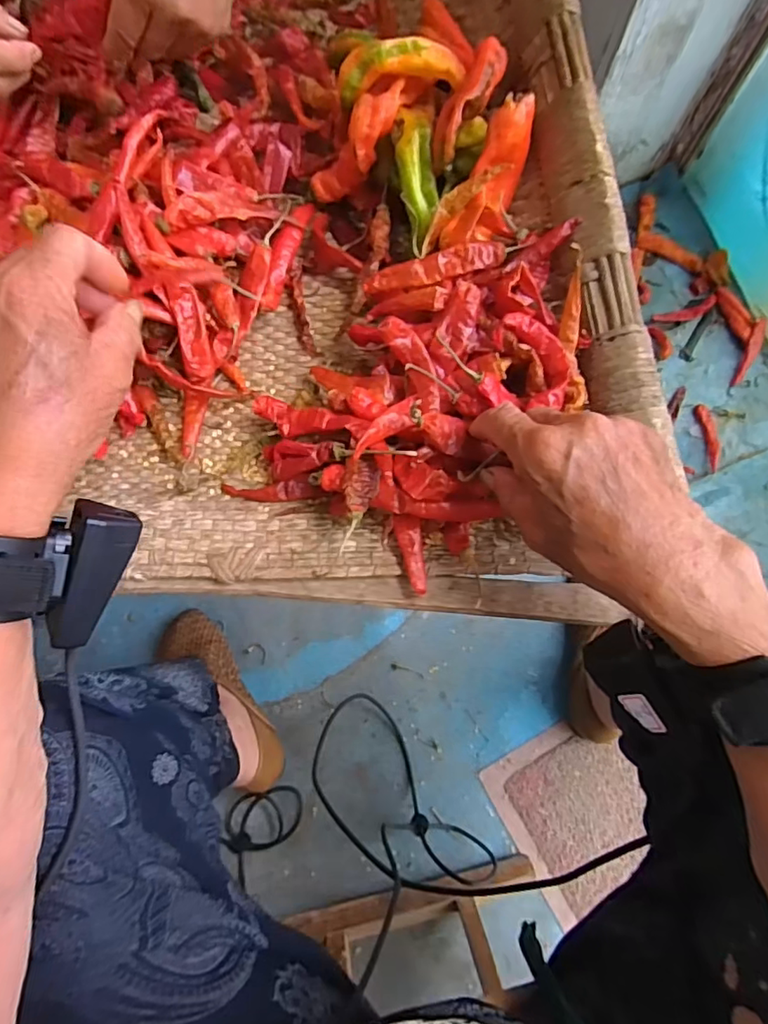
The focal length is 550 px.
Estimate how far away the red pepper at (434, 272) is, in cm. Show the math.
Endpoints: (364, 290), (505, 248)
Physical size ~ 9.6 cm
Size in the image = sqrt((505 - 364)**2 + (290 - 248)**2) = 147 px
Depth = focal length * physical size / size in the image = 550 * 9.6 / 147 = 35.9 cm
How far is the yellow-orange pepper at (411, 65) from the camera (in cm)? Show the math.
Endpoints: (337, 87), (461, 62)
Physical size ~ 8.5 cm
Size in the image = sqrt((461 - 337)**2 + (87 - 62)**2) = 126 px
Depth = focal length * physical size / size in the image = 550 * 8.5 / 126 = 37.1 cm
